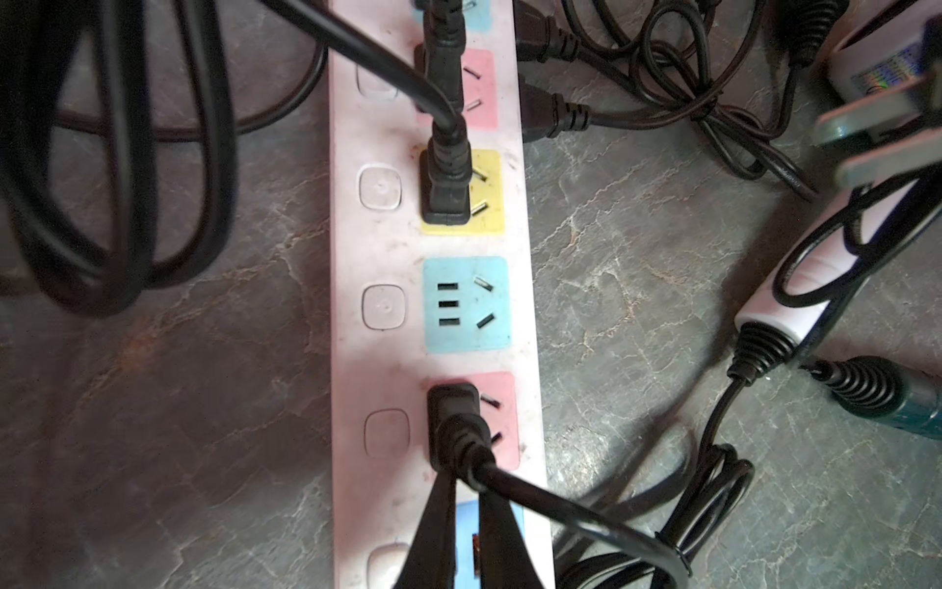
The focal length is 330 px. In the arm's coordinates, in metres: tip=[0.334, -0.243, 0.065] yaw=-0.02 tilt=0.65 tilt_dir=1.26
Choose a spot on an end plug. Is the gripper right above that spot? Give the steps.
End plug: pixel (452, 419)
Going straight down, the gripper lands at: (468, 479)
Gap right in the picture ≈ -0.003 m
Gap up in the picture ≈ 0.014 m
Picture right, in the arm's axes = (cos(yaw), sin(yaw)) = (cos(-0.02), sin(-0.02)) = (1.000, -0.020)
Picture up, in the arm's axes = (-sin(yaw), cos(yaw)) = (0.020, 1.000)
Move = gap right × picture right + gap up × picture up = -0.003 × (1.000, -0.020) + 0.014 × (0.020, 1.000) = (-0.003, 0.014) m
Goal = tip + move = (0.334, -0.243) + (-0.003, 0.014) = (0.331, -0.229) m
Distance to move = √((-0.003)² + 0.014²) = 0.014 m
Lined up (within 0.02 m)? 0.014 < 0.02, so yes
